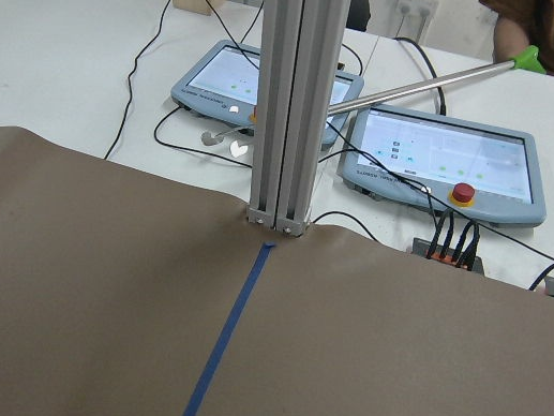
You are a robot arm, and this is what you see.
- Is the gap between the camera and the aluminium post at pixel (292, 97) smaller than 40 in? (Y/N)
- Y
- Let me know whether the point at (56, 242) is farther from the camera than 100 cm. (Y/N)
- N
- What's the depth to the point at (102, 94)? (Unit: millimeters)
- It's about 879 mm away.
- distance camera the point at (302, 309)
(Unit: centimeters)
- It's 48.9 cm away.
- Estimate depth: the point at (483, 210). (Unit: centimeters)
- Roughly 70.5 cm.
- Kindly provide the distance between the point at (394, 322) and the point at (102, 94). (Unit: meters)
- It comes to 0.657 m.
